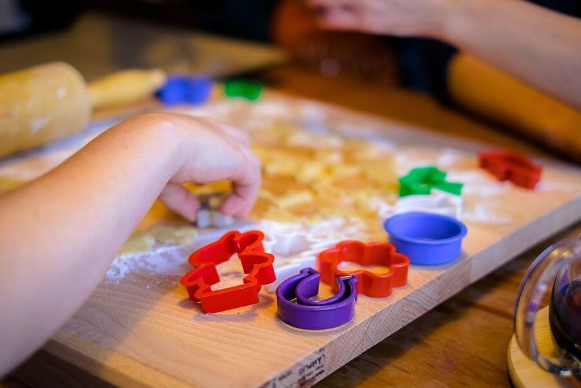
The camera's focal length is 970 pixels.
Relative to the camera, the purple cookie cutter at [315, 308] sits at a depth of 0.670 metres.
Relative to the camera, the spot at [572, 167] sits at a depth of 0.973 metres.
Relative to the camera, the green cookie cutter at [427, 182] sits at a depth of 0.896 metres.
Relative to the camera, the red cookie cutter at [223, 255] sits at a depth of 0.767 metres.
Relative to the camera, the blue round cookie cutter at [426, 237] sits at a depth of 0.798 metres.
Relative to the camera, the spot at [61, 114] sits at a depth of 0.952 metres.
